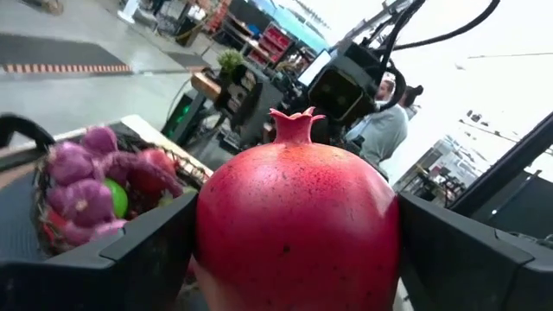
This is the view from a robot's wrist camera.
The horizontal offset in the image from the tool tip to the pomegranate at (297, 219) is 4 millimeters to the left.
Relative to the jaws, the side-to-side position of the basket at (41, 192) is 290 millimeters to the left.
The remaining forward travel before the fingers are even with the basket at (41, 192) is 196 millimeters.
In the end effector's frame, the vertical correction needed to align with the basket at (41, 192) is 94 millimeters down.
